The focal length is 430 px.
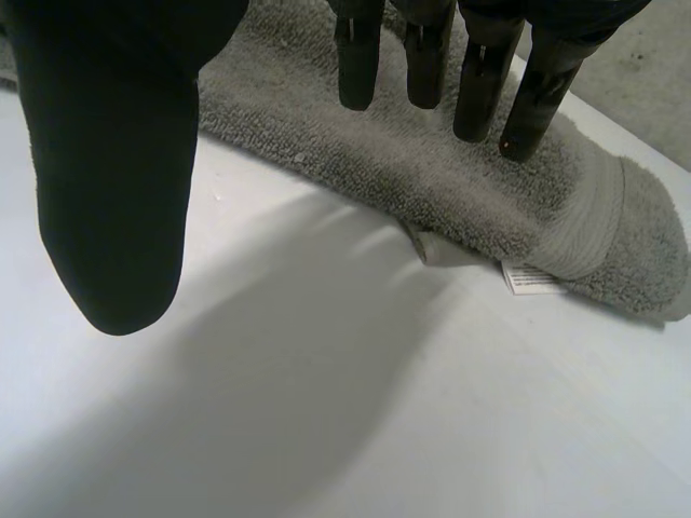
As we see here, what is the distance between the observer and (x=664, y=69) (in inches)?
21.69

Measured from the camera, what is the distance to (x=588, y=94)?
61.2 cm

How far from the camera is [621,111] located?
1.957 feet

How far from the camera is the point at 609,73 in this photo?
1.932ft

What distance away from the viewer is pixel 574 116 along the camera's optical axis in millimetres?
569

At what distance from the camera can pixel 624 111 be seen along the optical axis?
59.4 centimetres

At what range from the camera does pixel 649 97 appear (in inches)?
22.49

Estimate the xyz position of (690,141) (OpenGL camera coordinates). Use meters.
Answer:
(0.465, 0.152, -0.562)

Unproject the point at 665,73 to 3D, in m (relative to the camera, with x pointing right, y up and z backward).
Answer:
(0.425, 0.238, -0.553)

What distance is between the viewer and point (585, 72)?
605 mm
